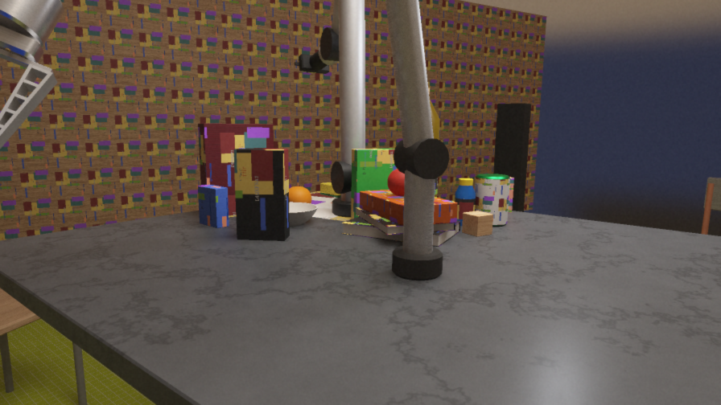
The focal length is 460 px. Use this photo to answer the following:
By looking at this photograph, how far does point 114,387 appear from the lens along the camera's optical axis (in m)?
1.940

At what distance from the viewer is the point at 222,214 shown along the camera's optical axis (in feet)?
3.172

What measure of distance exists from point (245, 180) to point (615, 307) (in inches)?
24.47

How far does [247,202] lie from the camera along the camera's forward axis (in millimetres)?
854

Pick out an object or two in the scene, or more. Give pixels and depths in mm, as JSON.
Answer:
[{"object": "bottle", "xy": [465, 198], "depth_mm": 994}, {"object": "can", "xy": [492, 196], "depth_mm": 986}, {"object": "box", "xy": [261, 194], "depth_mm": 849}]

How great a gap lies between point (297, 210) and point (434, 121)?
1.334 feet

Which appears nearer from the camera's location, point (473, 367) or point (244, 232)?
point (473, 367)

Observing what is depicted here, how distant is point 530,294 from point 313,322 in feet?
0.951

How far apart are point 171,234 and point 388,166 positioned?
47.8 cm

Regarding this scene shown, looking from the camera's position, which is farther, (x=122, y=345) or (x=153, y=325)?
(x=153, y=325)

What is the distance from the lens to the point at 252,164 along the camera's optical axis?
2.761 feet

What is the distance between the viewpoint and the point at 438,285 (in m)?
0.629

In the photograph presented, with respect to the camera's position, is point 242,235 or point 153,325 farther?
point 242,235

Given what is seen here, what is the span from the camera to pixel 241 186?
2.789ft

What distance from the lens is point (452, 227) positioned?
860 mm

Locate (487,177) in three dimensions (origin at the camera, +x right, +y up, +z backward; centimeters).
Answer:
(27.3, 5.5, -98.7)

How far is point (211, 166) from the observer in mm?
1033

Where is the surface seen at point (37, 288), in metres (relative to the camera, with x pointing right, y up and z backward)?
(-0.425, -0.114, -0.602)
